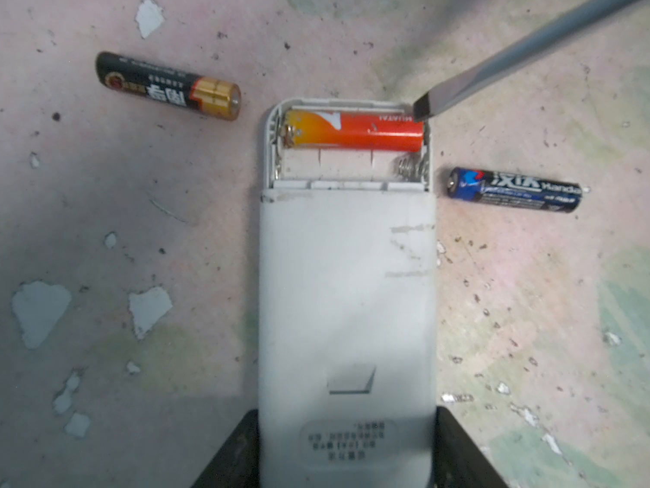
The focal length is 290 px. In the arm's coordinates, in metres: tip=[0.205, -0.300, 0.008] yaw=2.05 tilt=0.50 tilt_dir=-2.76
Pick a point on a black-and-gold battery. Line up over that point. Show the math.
Black-and-gold battery: at (204, 94)
Spot straight below the gripper: (341, 421)
Offset right in the image ≈ -0.044 m
Offset up in the image ≈ 0.098 m
Image right, in the arm's axes = (cos(yaw), sin(yaw)) = (cos(2.05), sin(2.05)) = (-0.461, 0.887)
Image up, in the arm's axes = (-sin(yaw), cos(yaw)) = (-0.887, -0.461)
Move = offset right × image right + offset up × image up = -0.044 × (-0.461, 0.887) + 0.098 × (-0.887, -0.461) = (-0.067, -0.084) m
New position = tip + move = (0.205, -0.300) + (-0.067, -0.084) = (0.138, -0.384) m
Distance to move = √((-0.067)² + (-0.084)²) = 0.107 m
Lined up before moving (within 0.02 m)? 0.107 ≥ 0.02, so no
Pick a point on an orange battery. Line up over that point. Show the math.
Orange battery: at (391, 132)
Spot straight below the gripper: (341, 421)
Offset right in the image ≈ 0.016 m
Offset up in the image ≈ 0.087 m
Image right, in the arm's axes = (cos(yaw), sin(yaw)) = (cos(2.05), sin(2.05)) = (-0.461, 0.887)
Image up, in the arm's axes = (-sin(yaw), cos(yaw)) = (-0.887, -0.461)
Move = offset right × image right + offset up × image up = 0.016 × (-0.461, 0.887) + 0.087 × (-0.887, -0.461) = (-0.085, -0.026) m
New position = tip + move = (0.205, -0.300) + (-0.085, -0.026) = (0.120, -0.326) m
Distance to move = √((-0.085)² + (-0.026)²) = 0.089 m
Lined up before moving (within 0.02 m)? 0.089 ≥ 0.02, so no
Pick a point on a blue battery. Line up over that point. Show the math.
Blue battery: at (495, 188)
Spot straight below the gripper: (341, 421)
Offset right in the image ≈ 0.050 m
Offset up in the image ≈ 0.071 m
Image right, in the arm's axes = (cos(yaw), sin(yaw)) = (cos(2.05), sin(2.05)) = (-0.461, 0.887)
Image up, in the arm's axes = (-sin(yaw), cos(yaw)) = (-0.887, -0.461)
Move = offset right × image right + offset up × image up = 0.050 × (-0.461, 0.887) + 0.071 × (-0.887, -0.461) = (-0.086, 0.012) m
New position = tip + move = (0.205, -0.300) + (-0.086, 0.012) = (0.119, -0.288) m
Distance to move = √((-0.086)² + 0.012²) = 0.087 m
Lined up before moving (within 0.02 m)? 0.087 ≥ 0.02, so no
